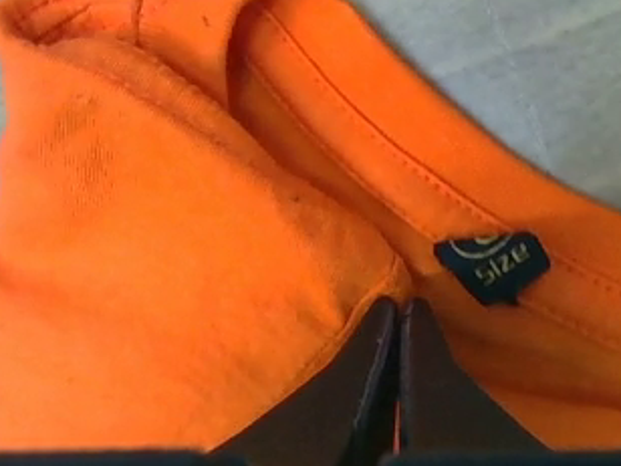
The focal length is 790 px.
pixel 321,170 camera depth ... 15 cm
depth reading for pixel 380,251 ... 15 cm
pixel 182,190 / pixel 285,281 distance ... 3 cm
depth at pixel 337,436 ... 9 cm
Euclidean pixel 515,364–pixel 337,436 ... 7 cm
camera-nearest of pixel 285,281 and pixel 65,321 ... pixel 285,281
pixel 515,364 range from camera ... 14 cm
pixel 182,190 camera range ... 16 cm
